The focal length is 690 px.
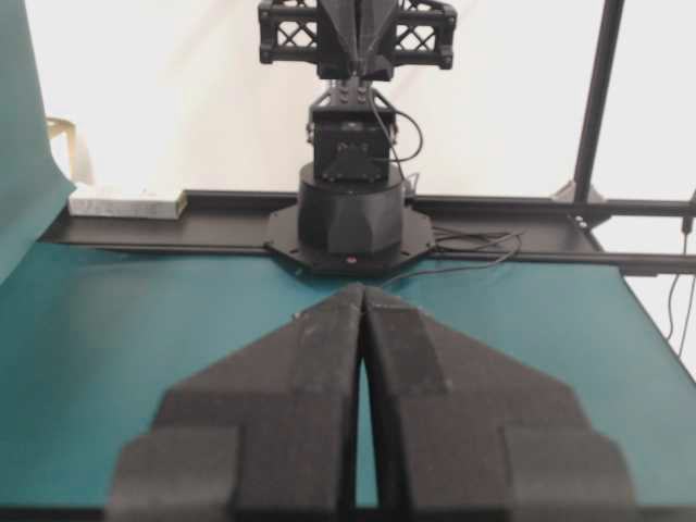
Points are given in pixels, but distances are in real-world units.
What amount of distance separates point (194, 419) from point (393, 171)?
79.1 cm

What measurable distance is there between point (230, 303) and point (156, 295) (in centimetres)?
8.4

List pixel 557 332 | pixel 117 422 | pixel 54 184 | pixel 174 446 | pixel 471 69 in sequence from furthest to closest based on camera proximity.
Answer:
pixel 471 69 > pixel 54 184 > pixel 557 332 > pixel 117 422 > pixel 174 446

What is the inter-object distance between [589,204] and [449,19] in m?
0.413

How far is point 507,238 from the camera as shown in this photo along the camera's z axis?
2.968 ft

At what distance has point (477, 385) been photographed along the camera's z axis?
9.6 cm

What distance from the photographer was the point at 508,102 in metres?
1.195

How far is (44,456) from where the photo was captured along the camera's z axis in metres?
0.539

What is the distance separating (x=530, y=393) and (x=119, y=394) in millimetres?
567

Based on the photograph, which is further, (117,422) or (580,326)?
(580,326)

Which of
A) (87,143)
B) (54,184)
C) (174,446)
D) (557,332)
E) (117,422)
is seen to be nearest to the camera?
(174,446)

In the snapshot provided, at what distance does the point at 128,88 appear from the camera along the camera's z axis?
4.110 feet

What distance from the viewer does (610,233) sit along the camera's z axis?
98.2 cm

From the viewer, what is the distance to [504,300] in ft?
2.508

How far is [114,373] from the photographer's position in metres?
0.632

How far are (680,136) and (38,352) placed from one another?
106.1 cm

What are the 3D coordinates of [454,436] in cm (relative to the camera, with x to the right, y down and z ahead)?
(1.5, 2.3, 8.8)

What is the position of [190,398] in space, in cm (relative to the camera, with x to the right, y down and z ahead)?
(-1.9, 1.9, 9.1)

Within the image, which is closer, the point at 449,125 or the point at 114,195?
the point at 114,195

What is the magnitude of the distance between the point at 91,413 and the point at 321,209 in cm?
35.1

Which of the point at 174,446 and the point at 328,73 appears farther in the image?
the point at 328,73

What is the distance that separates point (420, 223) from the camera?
899 mm

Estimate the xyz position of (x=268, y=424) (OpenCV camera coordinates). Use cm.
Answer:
(-0.9, 2.2, 8.9)
